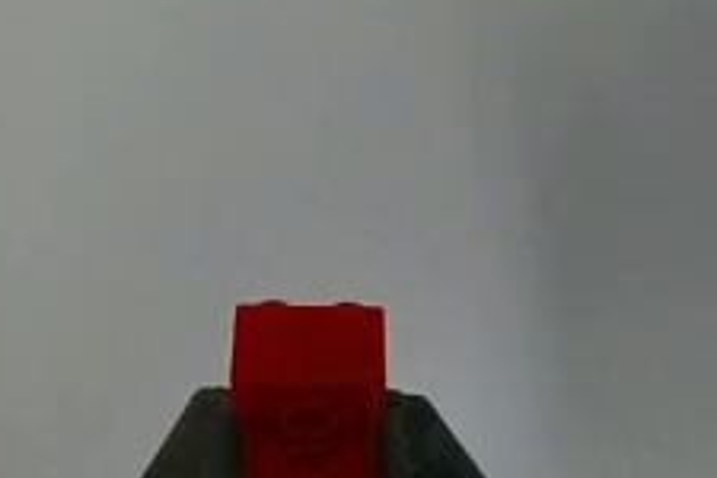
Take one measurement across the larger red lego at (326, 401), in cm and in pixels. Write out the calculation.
Real size ≈ 1.6 cm
Edges: (234, 401), (383, 401)
Size in pixels = 383 - 234 = 149 px
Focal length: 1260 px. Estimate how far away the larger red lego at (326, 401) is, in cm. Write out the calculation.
Distance = focal length * real size / size in pixels = 1260 * 1.6 / 149 = 13.5 cm
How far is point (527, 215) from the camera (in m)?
0.29
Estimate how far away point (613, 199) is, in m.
0.28
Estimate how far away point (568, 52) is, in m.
0.29
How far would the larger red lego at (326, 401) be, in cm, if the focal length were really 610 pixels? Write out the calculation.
Distance = focal length * real size / size in pixels = 610 * 1.6 / 149 = 6.6 cm
